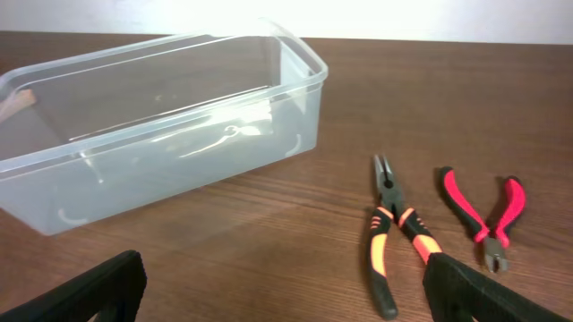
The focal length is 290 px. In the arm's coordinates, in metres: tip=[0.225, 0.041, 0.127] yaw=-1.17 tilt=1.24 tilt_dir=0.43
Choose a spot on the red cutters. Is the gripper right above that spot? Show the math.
Red cutters: at (462, 202)
Going straight down, the gripper lands: below the image
Gap right in the image ≈ 0.152 m
Gap up in the image ≈ 0.119 m
Image right, in the arm's axes = (cos(yaw), sin(yaw)) = (cos(-1.17), sin(-1.17)) = (0.390, -0.921)
Image up, in the arm's axes = (-sin(yaw), cos(yaw)) = (0.921, 0.390)
Move = gap right × image right + gap up × image up = 0.152 × (0.390, -0.921) + 0.119 × (0.921, 0.390) = (0.169, -0.094) m
New position = tip + move = (0.225, 0.041) + (0.169, -0.094) = (0.394, -0.053) m
Length of the move = √(0.169² + (-0.094)²) = 0.193 m
Lined up (within 0.02 m)? 0.193 ≥ 0.02, so no
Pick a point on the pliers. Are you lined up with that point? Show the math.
Pliers: at (378, 241)
Going straight down, the gripper lands: below the image
Gap right in the image ≈ 0.068 m
Gap up in the image ≈ 0.080 m
Image right, in the arm's axes = (cos(yaw), sin(yaw)) = (cos(-1.17), sin(-1.17)) = (0.390, -0.921)
Image up, in the arm's axes = (-sin(yaw), cos(yaw)) = (0.921, 0.390)
Move = gap right × image right + gap up × image up = 0.068 × (0.390, -0.921) + 0.080 × (0.921, 0.390) = (0.100, -0.031) m
New position = tip + move = (0.225, 0.041) + (0.100, -0.031) = (0.325, 0.010) m
Length of the move = √(0.100² + (-0.031)²) = 0.105 m
Lined up (within 0.02 m)? 0.105 ≥ 0.02, so no
